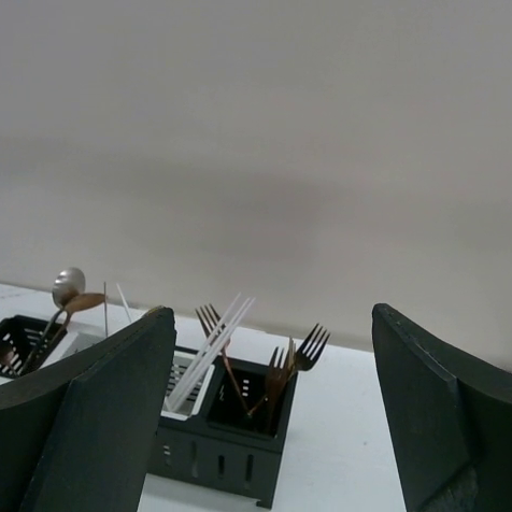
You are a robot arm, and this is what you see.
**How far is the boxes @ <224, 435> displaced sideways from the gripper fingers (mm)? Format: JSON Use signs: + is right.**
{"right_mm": -60}

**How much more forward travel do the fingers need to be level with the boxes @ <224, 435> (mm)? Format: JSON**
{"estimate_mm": 60}

